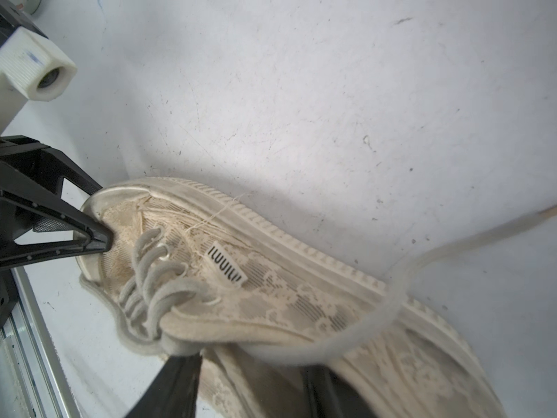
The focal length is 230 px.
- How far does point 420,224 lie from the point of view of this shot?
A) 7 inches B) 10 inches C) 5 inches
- C
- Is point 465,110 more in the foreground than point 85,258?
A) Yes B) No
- A
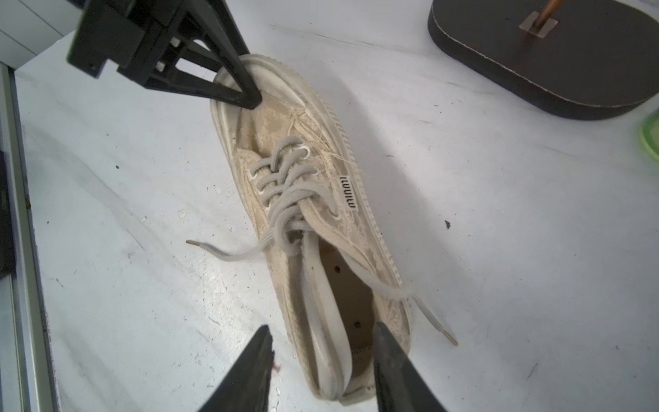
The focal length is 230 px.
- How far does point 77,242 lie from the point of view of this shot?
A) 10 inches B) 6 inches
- A
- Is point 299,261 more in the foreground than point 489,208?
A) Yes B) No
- A
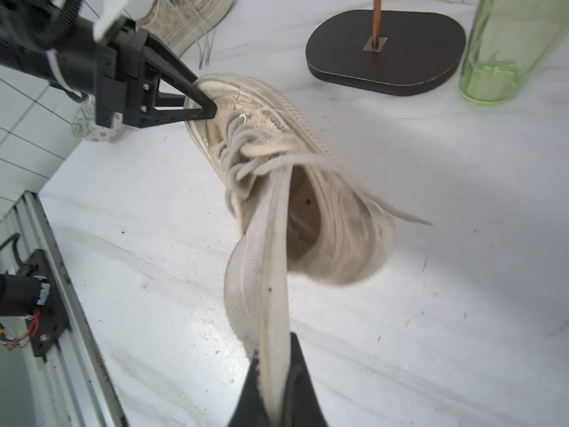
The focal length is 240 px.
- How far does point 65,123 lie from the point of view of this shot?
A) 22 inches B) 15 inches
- A
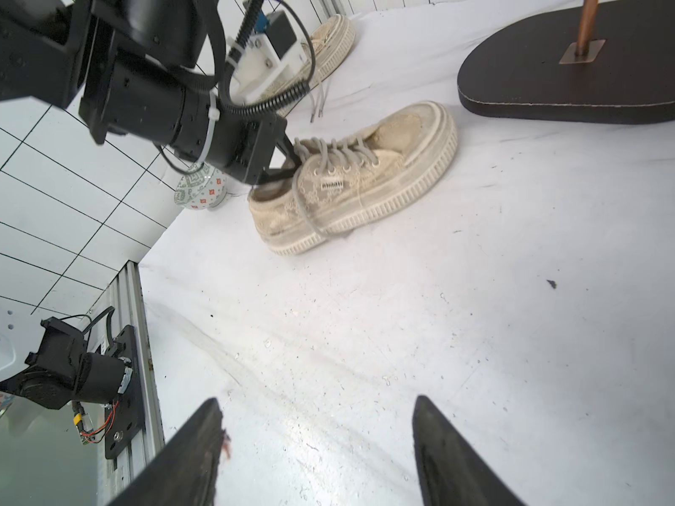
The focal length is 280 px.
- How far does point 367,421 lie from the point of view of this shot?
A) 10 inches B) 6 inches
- A
